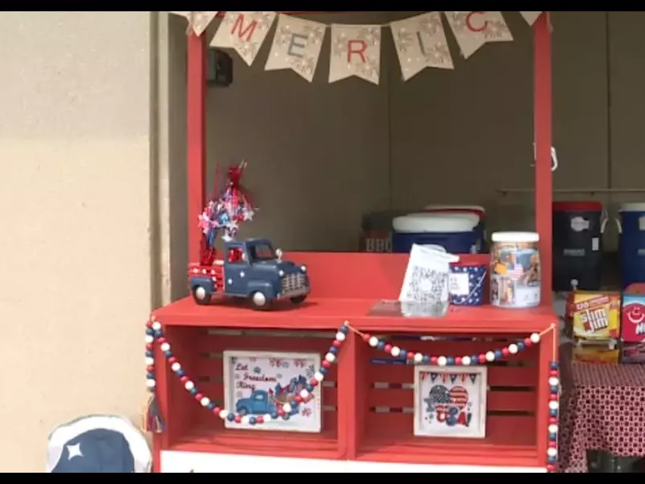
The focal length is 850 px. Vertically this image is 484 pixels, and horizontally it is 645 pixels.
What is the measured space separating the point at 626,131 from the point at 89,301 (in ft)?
9.38

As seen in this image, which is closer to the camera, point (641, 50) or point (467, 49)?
point (467, 49)

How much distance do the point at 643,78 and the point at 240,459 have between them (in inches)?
118

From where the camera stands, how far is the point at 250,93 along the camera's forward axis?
7.15ft

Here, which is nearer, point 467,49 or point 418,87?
point 467,49

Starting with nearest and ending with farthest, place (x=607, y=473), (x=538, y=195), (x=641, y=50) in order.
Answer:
(x=538, y=195) → (x=607, y=473) → (x=641, y=50)

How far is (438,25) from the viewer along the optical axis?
5.54 ft

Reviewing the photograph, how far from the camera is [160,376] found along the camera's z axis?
5.26 ft

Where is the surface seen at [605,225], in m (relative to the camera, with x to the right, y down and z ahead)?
(1.19, -0.07, 3.53)

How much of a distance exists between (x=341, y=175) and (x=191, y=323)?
1635 mm

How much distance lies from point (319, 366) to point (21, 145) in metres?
0.78

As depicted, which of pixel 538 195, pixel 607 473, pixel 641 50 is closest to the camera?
pixel 538 195

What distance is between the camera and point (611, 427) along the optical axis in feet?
5.46

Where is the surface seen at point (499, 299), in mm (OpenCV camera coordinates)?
(335, 109, 1600)

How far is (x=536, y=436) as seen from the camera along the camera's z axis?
1576 mm

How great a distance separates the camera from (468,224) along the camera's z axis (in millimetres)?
1934

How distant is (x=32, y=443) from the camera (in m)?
1.87

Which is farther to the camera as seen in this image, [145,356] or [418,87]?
[418,87]

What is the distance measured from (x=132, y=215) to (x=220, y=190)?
0.67 ft

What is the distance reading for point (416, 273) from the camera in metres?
1.63

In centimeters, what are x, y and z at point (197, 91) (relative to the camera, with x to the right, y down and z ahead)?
(-25, -30, 174)

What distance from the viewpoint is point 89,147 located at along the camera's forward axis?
70.2 inches

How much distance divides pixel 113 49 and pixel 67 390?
0.72m
